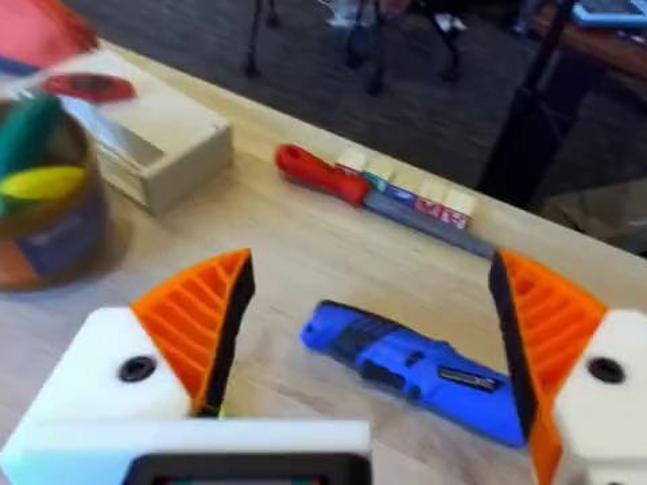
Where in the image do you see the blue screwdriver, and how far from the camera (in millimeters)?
[417, 369], 368 millimeters

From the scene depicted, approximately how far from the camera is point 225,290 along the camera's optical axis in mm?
161

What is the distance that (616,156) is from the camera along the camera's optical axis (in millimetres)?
2105

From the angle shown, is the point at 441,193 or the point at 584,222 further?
the point at 584,222

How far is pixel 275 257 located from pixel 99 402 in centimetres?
36.1

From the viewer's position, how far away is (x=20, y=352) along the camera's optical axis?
39.3 centimetres

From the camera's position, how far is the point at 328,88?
2171 mm

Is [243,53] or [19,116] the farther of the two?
[243,53]

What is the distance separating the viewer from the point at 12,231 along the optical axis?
354mm

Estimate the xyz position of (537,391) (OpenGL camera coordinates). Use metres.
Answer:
(0.051, -0.035, -0.114)

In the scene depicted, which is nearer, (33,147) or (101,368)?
(101,368)

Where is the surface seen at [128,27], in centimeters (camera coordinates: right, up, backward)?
(-87.8, 97.7, -229.5)

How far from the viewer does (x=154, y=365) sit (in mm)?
125

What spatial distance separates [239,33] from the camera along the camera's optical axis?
2371 mm

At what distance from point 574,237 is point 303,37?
2.17 m

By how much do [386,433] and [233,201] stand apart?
10.66 inches

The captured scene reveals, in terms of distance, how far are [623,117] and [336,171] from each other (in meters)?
2.38

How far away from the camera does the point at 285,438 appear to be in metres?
0.10
